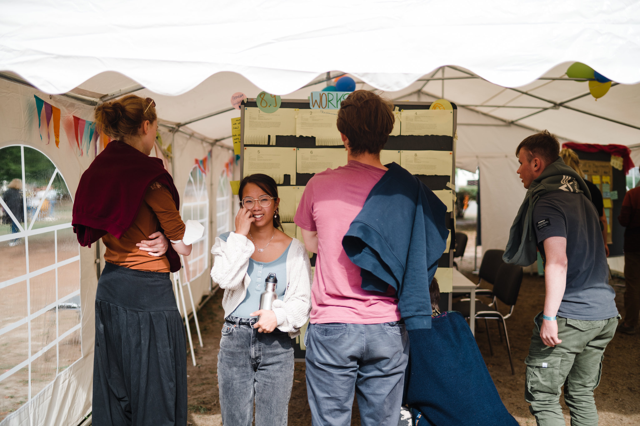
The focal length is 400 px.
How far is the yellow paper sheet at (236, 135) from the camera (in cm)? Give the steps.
Opposite edges: (235, 117), (237, 154)
True size ≈ 22.3 cm
Size in pixels = √((237 − 235)² + (154 − 117)²) = 37 px
Depth = focal length × true size / size in pixels = 400 × 22.3 / 37 = 241.1 cm
